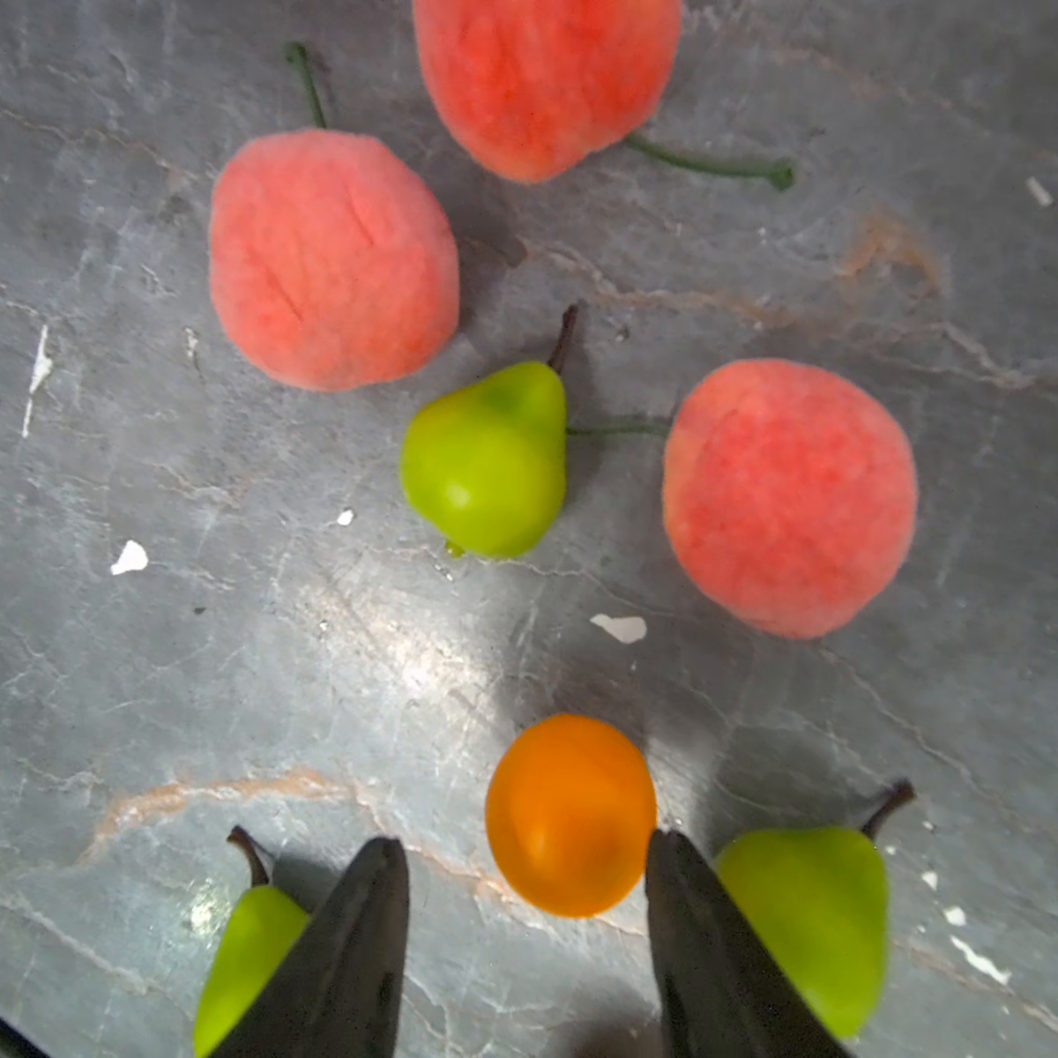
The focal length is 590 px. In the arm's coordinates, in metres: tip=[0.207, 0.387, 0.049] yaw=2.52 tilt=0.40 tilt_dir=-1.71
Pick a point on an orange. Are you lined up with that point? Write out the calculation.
Orange: pixel (569, 809)
Spot straight below the gripper: (527, 823)
Gap right in the picture ≈ 0.007 m
Gap up in the picture ≈ 0.004 m
Picture right, in the arm's axes = (cos(yaw), sin(yaw)) = (cos(2.52), sin(2.52)) = (-0.813, 0.582)
Picture up, in the arm's axes = (-sin(yaw), cos(yaw)) = (-0.582, -0.813)
Move = gap right * picture right + gap up * picture up = 0.007 * (-0.813, 0.582) + 0.004 * (-0.582, -0.813) = (-0.008, 0.001) m
New position = tip + move = (0.207, 0.387) + (-0.008, 0.001) = (0.199, 0.388) m
Distance to move = sqrt((-0.008)^2 + 0.001^2) = 0.008 m
Lined up (within 0.02 m)? 0.008 < 0.02, so yes
